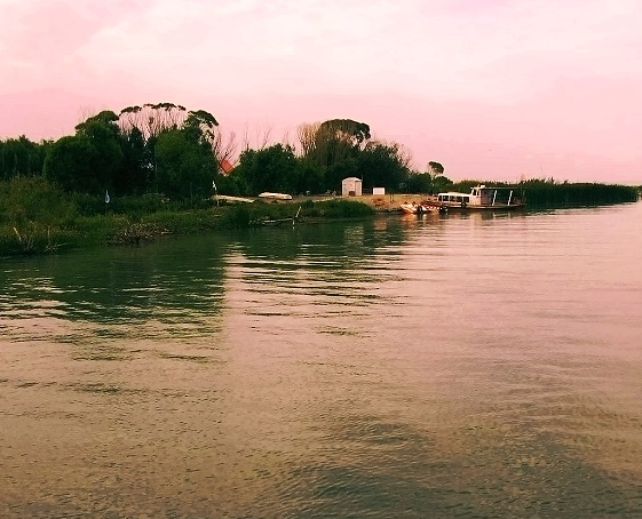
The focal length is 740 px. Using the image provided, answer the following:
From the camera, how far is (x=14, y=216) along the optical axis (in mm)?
39784

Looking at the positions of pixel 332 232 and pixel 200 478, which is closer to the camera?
pixel 200 478

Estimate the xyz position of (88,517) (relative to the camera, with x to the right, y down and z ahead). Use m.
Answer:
(-2.25, 2.50, 7.28)

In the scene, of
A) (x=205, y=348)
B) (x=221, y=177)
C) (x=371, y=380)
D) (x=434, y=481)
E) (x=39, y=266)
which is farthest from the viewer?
(x=221, y=177)

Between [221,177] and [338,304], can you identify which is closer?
[338,304]

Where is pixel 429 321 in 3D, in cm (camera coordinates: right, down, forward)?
(251, 144, 1711)

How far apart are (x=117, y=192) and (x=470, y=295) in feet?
156

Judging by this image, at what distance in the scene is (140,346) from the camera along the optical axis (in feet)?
48.6

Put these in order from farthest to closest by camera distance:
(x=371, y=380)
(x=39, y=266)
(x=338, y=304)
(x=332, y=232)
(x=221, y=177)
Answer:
(x=221, y=177) > (x=332, y=232) > (x=39, y=266) > (x=338, y=304) > (x=371, y=380)

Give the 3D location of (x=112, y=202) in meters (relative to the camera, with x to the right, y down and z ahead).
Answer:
(-14.26, -3.89, 50.90)

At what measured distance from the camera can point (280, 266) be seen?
29300 millimetres

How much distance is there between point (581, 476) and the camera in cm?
804

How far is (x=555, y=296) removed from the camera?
67.8 ft

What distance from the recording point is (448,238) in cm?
4367

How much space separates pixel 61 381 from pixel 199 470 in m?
4.97

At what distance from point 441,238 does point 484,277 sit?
18967mm

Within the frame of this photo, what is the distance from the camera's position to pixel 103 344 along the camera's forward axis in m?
15.1

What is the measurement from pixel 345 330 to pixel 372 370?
3.44 meters

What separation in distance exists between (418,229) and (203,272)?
93.2 ft

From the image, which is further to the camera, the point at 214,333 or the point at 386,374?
the point at 214,333

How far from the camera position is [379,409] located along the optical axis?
414 inches

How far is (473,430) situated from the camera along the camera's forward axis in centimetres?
955

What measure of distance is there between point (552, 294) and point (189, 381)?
12.5 meters
